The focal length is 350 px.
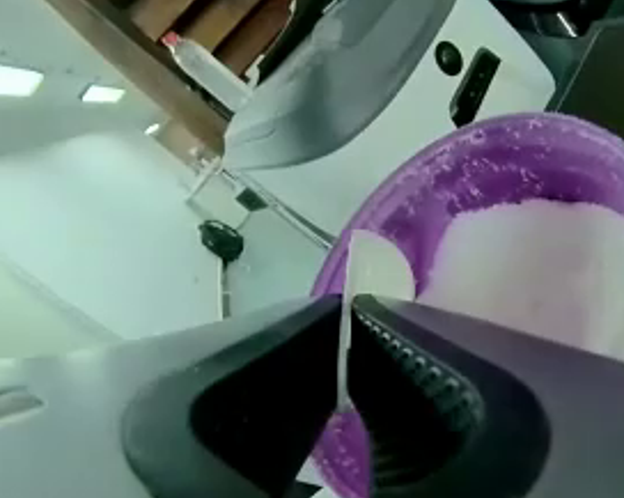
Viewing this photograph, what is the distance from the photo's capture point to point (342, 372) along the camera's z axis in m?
0.120

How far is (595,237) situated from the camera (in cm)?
13.6

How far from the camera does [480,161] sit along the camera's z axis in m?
0.165

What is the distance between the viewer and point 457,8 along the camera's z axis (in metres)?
0.398

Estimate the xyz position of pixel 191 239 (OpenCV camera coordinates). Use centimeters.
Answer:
(-126.5, -5.9, 370.0)

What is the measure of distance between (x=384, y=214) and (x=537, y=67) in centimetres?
55.1

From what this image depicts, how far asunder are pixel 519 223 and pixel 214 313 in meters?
2.996

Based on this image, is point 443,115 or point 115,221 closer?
point 443,115

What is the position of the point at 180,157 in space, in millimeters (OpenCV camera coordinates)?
(-1791, -1142, 4459)

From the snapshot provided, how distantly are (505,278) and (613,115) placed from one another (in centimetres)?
21.9

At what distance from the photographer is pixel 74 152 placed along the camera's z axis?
3.084 meters

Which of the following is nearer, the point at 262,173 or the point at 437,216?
the point at 437,216

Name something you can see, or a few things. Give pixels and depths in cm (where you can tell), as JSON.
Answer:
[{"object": "tub", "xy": [547, 237], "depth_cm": 16.5}, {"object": "thin scoop handle", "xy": [347, 354]}]

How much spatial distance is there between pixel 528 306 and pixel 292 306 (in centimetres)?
13.4

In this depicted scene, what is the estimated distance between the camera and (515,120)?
12.9cm

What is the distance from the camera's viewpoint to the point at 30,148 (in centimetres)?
252.2

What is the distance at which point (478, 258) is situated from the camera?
19.7cm

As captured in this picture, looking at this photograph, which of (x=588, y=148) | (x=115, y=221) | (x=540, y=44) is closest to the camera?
(x=588, y=148)
